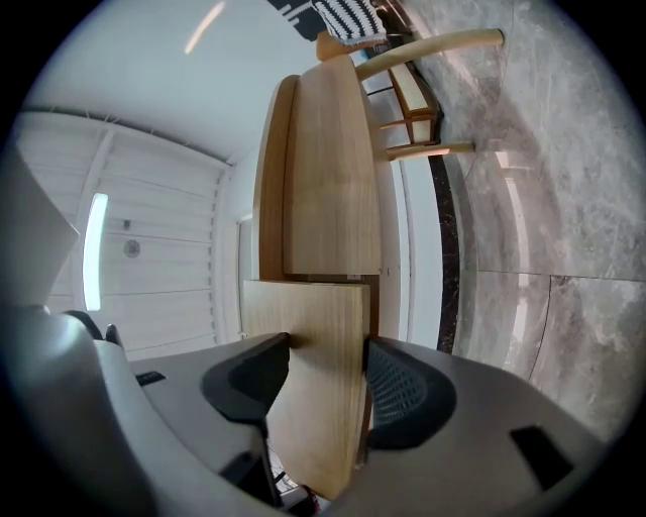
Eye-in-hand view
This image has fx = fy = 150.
1. Could you estimate how much farther pixel (223,163) is from the camera than pixel (402,247)?
137 centimeters
2. Say how much deeper pixel (234,133) sits than pixel (414,145).
93 centimeters
3. Which is the far one, pixel (250,124) or pixel (193,229)?
pixel (193,229)
4. So how far away from us is pixel (224,136) in this picture?
179 centimeters
5. So how far is pixel (234,133) from pixel (223,163)?
77 centimeters
